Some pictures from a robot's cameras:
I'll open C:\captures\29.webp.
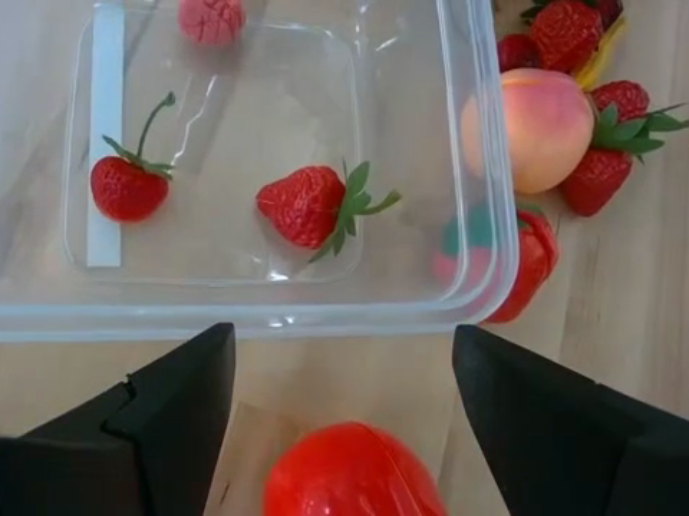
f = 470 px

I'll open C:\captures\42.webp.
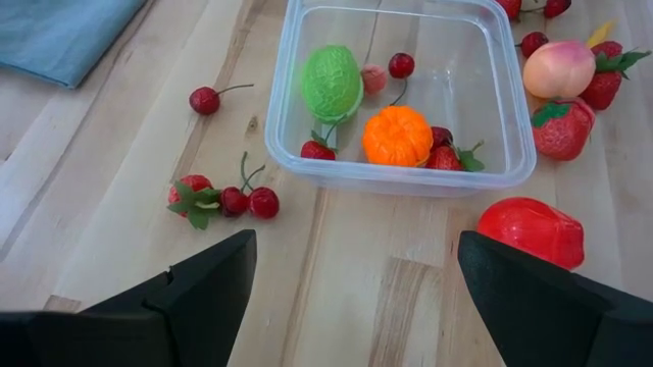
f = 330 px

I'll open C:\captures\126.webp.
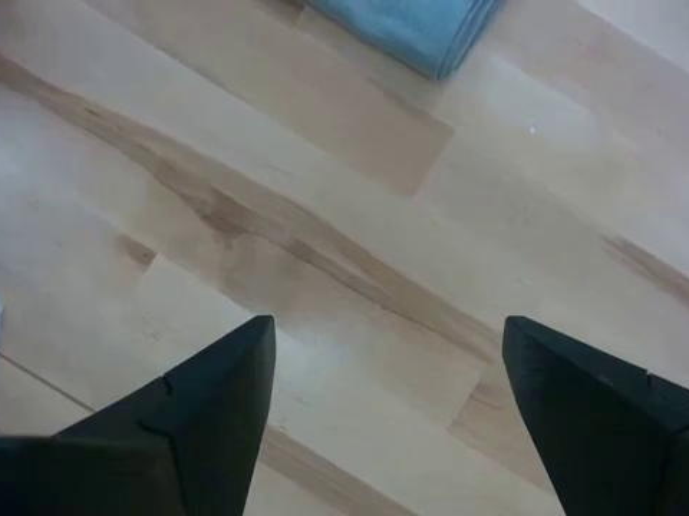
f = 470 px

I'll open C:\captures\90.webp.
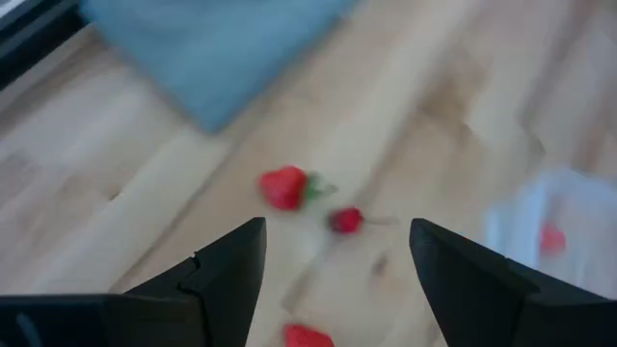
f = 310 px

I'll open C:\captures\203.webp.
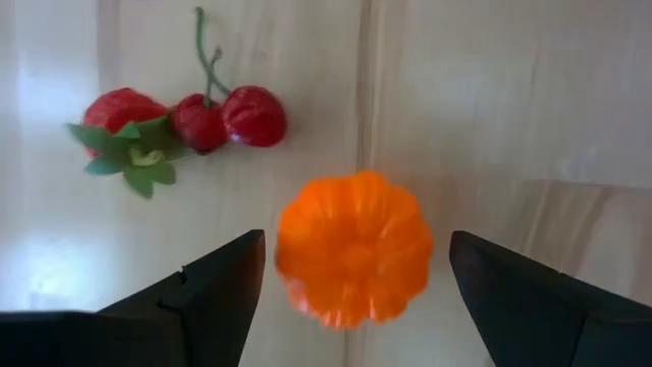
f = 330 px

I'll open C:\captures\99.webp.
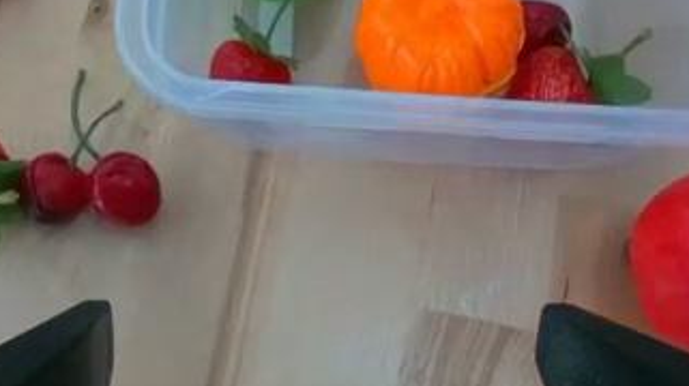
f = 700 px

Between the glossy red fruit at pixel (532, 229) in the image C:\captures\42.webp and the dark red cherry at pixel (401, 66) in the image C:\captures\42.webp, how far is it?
6.7 inches
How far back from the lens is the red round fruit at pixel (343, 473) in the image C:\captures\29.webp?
5.4 inches
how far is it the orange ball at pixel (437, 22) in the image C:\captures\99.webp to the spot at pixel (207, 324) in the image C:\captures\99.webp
4.6 inches
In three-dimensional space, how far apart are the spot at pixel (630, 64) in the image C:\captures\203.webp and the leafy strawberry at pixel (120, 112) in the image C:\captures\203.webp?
6.9 inches
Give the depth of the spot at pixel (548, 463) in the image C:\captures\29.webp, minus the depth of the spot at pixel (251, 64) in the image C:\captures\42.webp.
-9.3 inches
